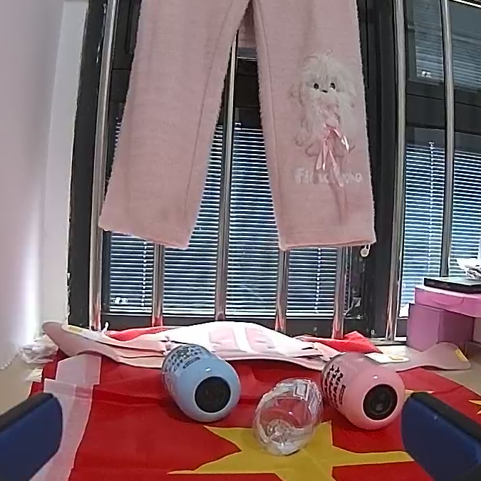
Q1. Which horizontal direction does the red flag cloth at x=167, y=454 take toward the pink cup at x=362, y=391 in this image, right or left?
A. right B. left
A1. A. right

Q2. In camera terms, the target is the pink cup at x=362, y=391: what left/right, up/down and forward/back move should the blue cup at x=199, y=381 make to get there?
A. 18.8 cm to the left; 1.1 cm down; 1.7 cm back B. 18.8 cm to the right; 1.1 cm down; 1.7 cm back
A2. B. 18.8 cm to the right; 1.1 cm down; 1.7 cm back

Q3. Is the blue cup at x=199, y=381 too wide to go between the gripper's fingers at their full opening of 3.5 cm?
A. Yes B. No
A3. A. Yes

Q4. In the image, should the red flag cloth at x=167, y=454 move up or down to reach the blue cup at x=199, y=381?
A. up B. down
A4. A. up

